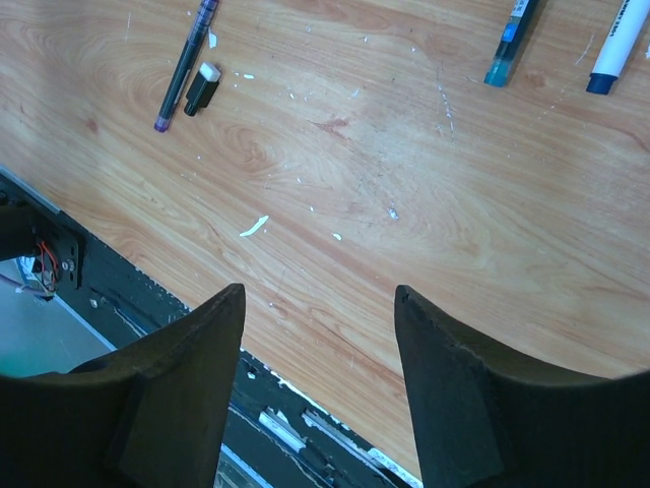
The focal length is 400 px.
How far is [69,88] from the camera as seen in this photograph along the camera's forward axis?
1.243ft

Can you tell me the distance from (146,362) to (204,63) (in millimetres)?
252

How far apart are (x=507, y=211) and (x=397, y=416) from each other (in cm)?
16.0

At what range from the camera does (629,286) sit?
7.42 inches

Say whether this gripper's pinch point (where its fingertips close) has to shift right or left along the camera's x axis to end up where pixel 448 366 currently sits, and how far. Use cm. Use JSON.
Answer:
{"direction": "right", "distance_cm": 3.5}

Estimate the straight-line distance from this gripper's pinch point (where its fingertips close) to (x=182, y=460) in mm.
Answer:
75

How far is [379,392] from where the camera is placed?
0.914ft

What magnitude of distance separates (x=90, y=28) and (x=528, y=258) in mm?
391

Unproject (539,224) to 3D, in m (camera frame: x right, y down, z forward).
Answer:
(0.112, -0.009, 0.202)

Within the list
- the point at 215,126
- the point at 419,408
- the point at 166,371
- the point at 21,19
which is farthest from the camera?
the point at 21,19

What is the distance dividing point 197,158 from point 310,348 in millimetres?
173

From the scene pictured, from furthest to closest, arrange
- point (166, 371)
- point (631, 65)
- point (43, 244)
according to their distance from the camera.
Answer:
1. point (43, 244)
2. point (631, 65)
3. point (166, 371)

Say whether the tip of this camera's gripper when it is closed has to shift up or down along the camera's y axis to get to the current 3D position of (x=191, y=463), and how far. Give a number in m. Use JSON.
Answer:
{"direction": "down", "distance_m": 0.031}

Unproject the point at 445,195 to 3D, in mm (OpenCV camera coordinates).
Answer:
(69, -26, 222)

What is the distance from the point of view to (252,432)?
14.17 inches

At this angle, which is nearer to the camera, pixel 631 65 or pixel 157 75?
pixel 631 65

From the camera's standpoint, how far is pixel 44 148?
1.405ft

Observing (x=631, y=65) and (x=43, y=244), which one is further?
(x=43, y=244)

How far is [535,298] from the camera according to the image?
0.693 ft

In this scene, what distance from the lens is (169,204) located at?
0.34 m

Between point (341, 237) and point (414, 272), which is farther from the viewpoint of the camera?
point (341, 237)

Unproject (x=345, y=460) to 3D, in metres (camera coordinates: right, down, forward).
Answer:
(0.019, 0.173, 0.310)

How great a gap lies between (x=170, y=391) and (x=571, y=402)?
0.07 meters

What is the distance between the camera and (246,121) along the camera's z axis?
0.920 feet

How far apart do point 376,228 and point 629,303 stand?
13.5cm

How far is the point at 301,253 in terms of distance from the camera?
284mm

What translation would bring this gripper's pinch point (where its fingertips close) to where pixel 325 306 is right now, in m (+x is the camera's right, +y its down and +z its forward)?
(0.009, 0.027, 0.135)
